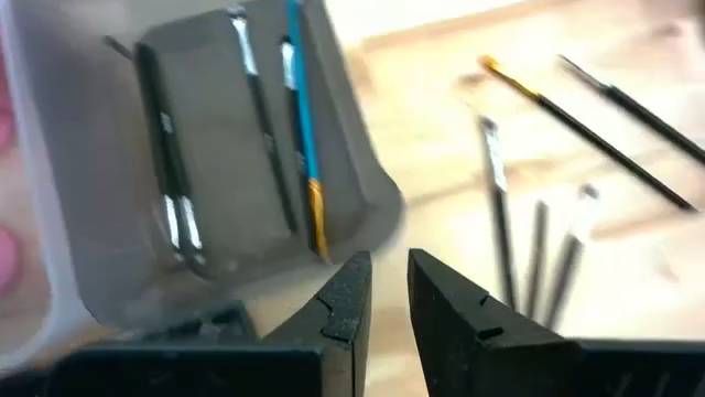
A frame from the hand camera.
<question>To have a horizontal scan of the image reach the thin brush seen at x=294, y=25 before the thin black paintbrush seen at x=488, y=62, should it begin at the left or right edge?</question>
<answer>left</answer>
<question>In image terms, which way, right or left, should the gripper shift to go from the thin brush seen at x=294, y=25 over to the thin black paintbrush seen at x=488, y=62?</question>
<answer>right</answer>
